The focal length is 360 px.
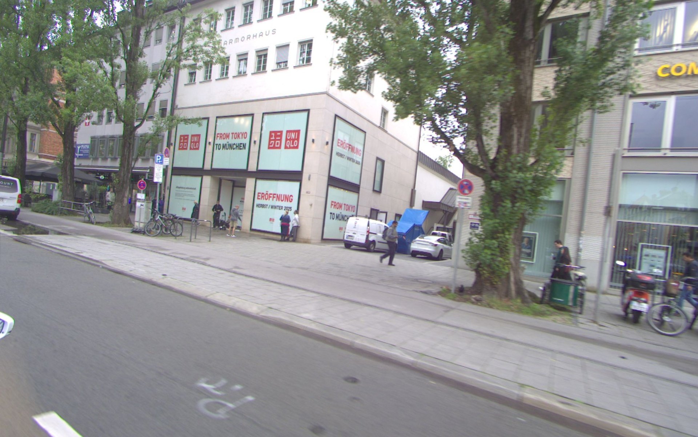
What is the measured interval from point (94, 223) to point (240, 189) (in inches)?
394

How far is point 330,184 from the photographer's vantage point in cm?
2199

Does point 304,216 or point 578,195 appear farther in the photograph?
point 304,216

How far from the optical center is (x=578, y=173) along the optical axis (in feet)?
46.7

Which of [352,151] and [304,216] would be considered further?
[352,151]

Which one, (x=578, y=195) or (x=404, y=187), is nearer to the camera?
(x=578, y=195)

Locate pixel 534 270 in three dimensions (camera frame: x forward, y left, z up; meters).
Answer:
(14.98, -7.67, -1.68)

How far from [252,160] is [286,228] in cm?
609

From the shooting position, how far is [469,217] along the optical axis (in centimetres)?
1629

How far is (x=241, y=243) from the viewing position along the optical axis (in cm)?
1636

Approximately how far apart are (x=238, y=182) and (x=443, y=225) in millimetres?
21055

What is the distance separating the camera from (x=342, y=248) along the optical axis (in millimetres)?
19618

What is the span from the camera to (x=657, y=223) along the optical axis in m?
12.9

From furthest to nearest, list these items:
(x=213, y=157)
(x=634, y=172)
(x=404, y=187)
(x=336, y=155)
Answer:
(x=404, y=187) → (x=213, y=157) → (x=336, y=155) → (x=634, y=172)

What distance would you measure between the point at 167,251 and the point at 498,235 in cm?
958

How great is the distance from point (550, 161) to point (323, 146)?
14472 millimetres

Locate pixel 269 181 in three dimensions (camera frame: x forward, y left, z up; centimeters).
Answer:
(2268, 514, 283)

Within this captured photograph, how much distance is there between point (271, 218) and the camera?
73.5ft

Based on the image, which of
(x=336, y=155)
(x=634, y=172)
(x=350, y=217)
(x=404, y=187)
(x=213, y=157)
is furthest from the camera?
(x=404, y=187)

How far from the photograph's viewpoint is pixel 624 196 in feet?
44.9

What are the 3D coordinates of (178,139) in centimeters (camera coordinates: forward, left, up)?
(2778, 1330, 663)

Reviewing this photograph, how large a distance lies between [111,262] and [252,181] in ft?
51.6

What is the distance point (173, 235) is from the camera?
637 inches
